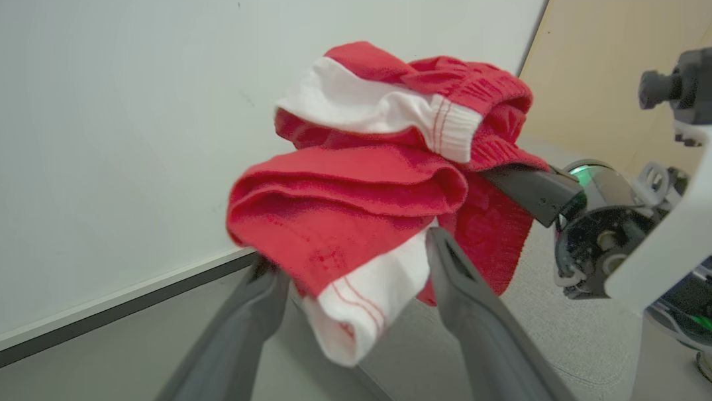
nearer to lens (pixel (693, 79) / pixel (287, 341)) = Pixel (693, 79).
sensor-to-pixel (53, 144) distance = 0.453 m.
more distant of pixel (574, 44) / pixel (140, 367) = Pixel (574, 44).
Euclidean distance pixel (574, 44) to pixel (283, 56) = 1.108 m.
